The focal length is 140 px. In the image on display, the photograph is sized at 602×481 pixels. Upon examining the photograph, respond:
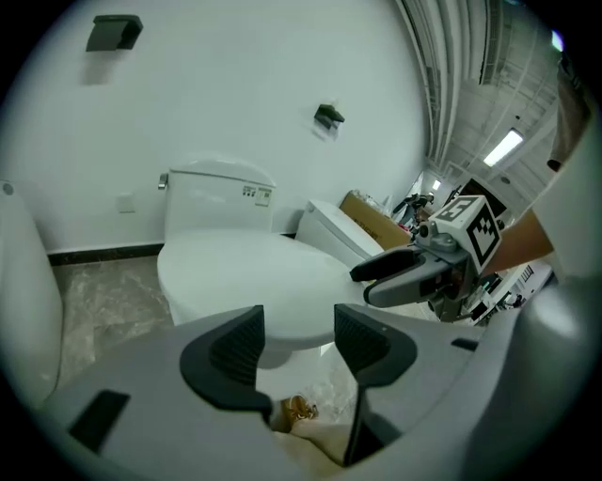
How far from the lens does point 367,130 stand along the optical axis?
1046 mm

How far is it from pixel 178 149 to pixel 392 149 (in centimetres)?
225.3

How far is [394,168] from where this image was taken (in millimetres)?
1969

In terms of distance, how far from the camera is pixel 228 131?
0.530 m

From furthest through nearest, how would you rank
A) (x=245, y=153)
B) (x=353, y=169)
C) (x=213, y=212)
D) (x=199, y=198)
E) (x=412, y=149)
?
(x=412, y=149), (x=353, y=169), (x=245, y=153), (x=213, y=212), (x=199, y=198)

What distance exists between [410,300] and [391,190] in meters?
3.167

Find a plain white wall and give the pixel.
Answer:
[235,85]

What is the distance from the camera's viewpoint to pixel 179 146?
0.438m

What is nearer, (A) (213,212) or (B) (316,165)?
(A) (213,212)

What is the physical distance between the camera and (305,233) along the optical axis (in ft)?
3.580

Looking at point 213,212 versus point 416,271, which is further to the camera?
point 213,212

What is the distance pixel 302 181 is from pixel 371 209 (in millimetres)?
796

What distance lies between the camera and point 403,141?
5.153 ft

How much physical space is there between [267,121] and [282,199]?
53.3 cm

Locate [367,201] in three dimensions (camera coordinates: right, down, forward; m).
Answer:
(0.783, -0.426, 1.536)

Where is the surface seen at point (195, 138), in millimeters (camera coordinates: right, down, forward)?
(-459, -438, 463)

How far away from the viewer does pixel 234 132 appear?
1.818ft

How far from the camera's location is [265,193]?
1.678 feet
